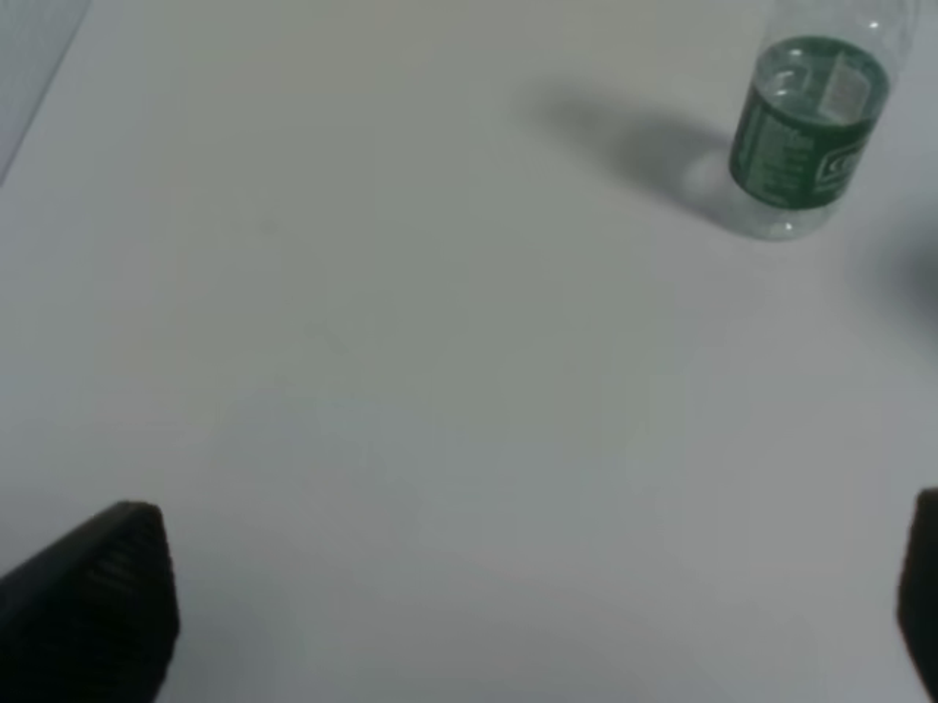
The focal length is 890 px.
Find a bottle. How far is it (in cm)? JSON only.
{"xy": [831, 54], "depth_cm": 37.5}
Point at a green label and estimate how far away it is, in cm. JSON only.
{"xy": [802, 138], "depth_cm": 39.3}
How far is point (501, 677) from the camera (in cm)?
32.0
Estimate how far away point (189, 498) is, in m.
0.366
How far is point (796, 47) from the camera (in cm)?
38.0
